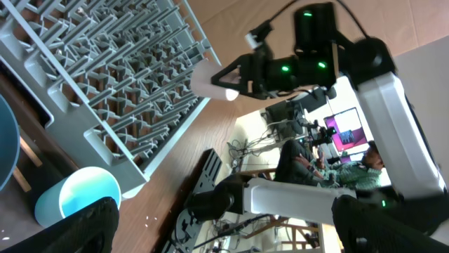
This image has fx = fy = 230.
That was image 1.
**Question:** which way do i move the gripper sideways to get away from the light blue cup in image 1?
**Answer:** right

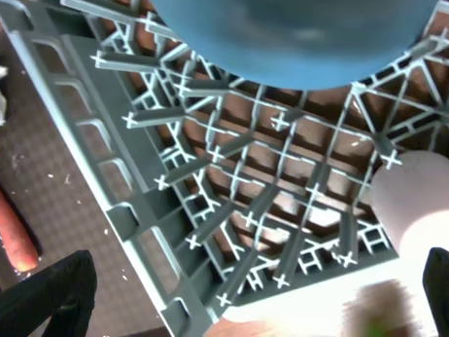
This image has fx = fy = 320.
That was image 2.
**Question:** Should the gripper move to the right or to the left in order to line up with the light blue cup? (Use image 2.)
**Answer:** right

